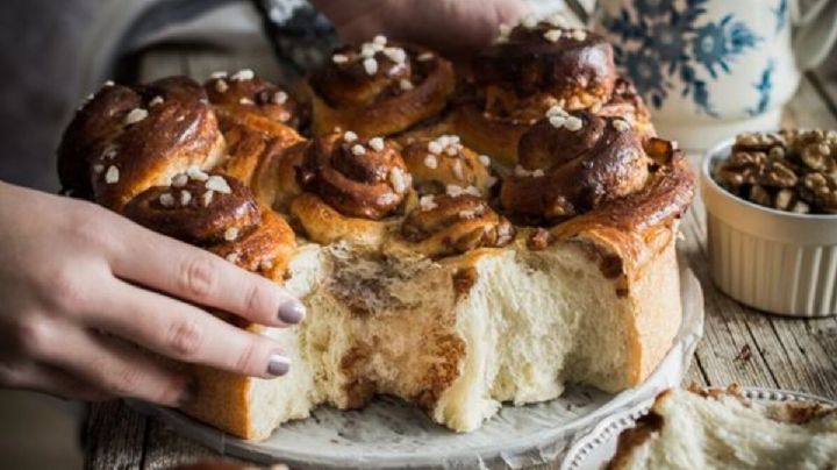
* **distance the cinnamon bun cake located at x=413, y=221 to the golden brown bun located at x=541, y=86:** 0.10 meters
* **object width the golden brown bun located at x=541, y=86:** 0.07 meters
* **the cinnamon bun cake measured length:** 0.25 meters
